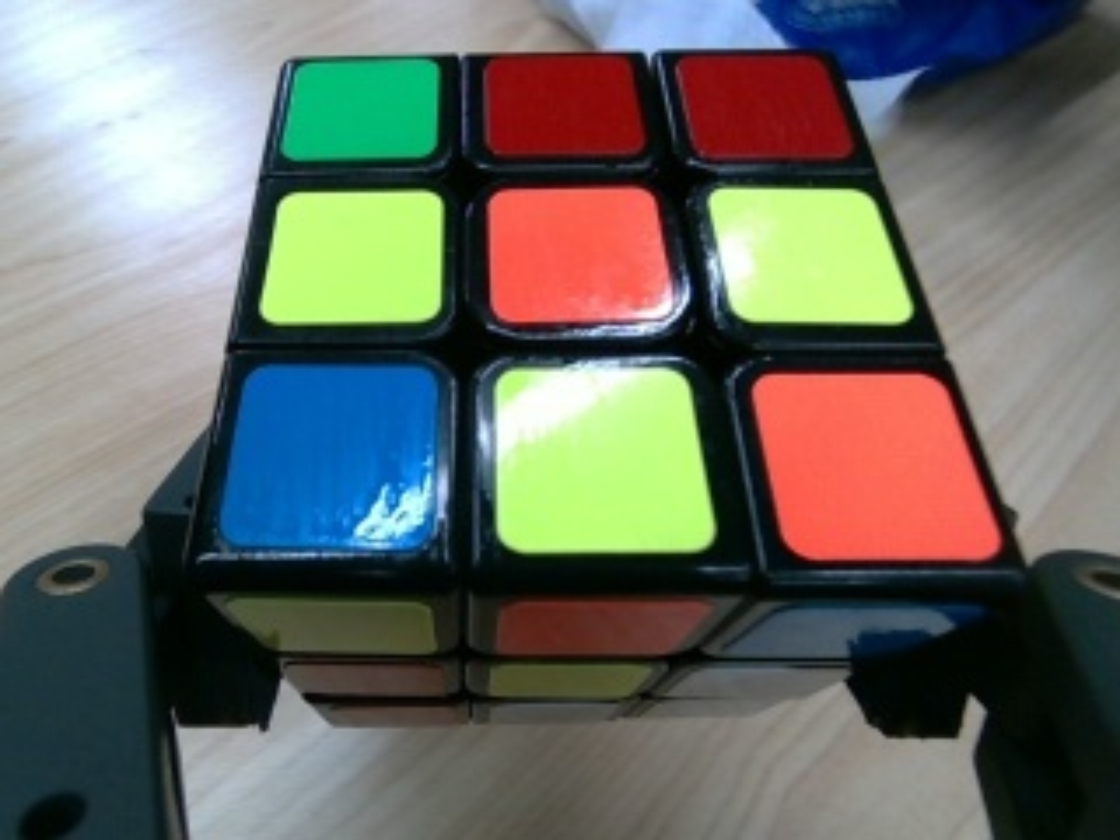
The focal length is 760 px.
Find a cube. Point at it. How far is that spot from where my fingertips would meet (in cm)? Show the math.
Where the fingertips would meet: at (525, 433), depth ~ 11.2 cm
Cube: at (593, 330), depth ~ 6.9 cm
Forward = object depth - fingertip depth = 6.9 - 11.2 = -4.3 cm
Right of the fingertips ~ 0.2 cm
Down from the fingertips ~ -1.0 cm
Total distance = sqrt(forward**2 + right**2 + down**2) = sqrt((-4.3)**2 + 0.2**2 + (-1.0)**2) = 4.4 cm
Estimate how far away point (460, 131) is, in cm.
8.2
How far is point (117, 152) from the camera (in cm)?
23.5
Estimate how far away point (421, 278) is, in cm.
7.3
